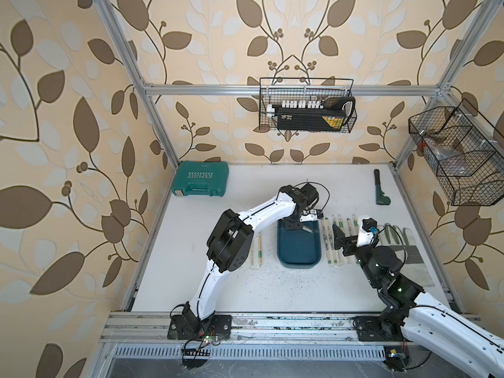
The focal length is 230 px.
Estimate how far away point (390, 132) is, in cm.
109.8
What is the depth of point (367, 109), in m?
1.01
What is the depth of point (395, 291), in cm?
58.6
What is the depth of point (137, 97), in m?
0.93
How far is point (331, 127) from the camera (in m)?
0.88
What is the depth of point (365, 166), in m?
1.23
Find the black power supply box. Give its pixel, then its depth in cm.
(289, 119), 85.0 cm
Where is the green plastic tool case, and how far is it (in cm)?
(209, 178), 111.0 cm
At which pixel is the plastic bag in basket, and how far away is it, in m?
(441, 151), 0.746 m
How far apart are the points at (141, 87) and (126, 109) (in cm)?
11.7
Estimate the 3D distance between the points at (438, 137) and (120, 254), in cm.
125.6
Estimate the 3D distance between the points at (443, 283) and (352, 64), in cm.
89.3
